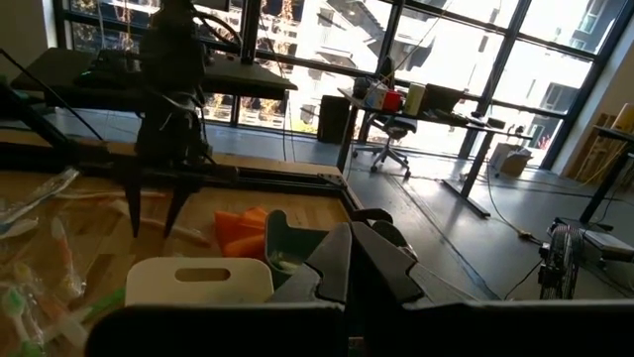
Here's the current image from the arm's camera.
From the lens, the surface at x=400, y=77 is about 3.76 meters away.
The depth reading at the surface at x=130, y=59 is 1.14 meters.
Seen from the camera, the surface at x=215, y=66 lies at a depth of 1.17 meters.
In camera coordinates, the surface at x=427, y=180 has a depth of 3.44 meters.
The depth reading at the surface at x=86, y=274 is 0.39 meters.
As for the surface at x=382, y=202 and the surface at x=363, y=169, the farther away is the surface at x=363, y=169.
